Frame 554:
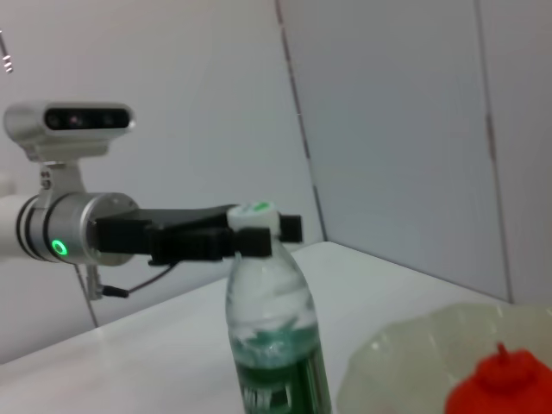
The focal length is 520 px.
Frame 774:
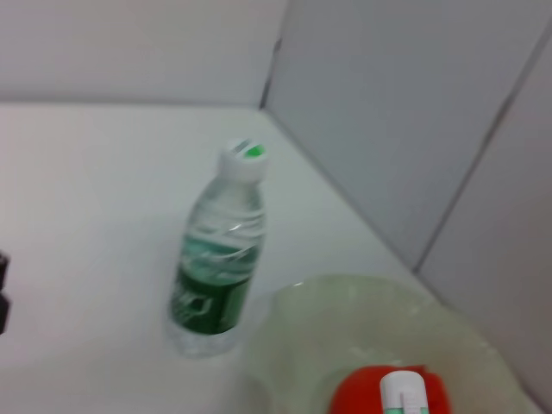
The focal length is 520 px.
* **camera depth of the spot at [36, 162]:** 58 cm
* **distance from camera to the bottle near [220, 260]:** 37 cm
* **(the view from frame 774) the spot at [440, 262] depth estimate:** 55 cm
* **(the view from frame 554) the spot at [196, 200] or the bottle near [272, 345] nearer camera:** the bottle near [272, 345]
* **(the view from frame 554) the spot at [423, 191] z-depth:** 66 cm
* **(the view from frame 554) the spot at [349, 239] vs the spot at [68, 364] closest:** the spot at [68, 364]
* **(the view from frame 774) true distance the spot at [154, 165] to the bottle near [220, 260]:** 30 cm
